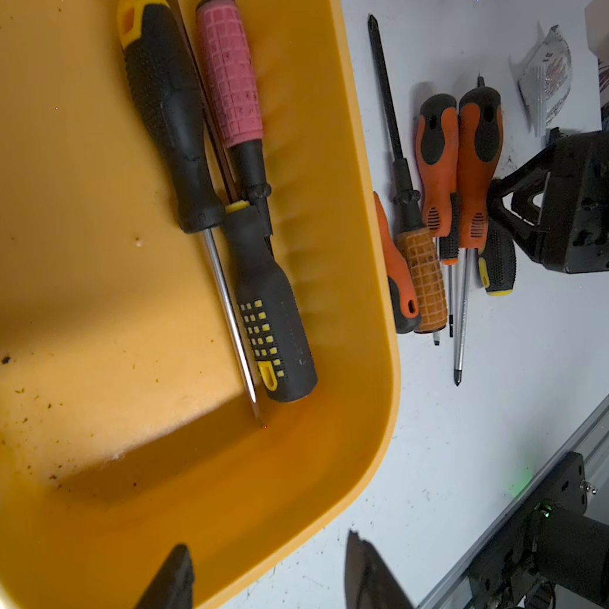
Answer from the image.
**which way to nudge the arm for the mustard-yellow storage box @ (x=13, y=233), left or right**
left

**Forward gap along the approach axis between gripper tips and the mustard-yellow storage box @ (x=13, y=233)?**
0.088 metres

**Please report the up or down distance, in the wrist camera image, between the gripper's pointing line and the mustard-yellow storage box @ (x=13, y=233).**
up 0.053 metres

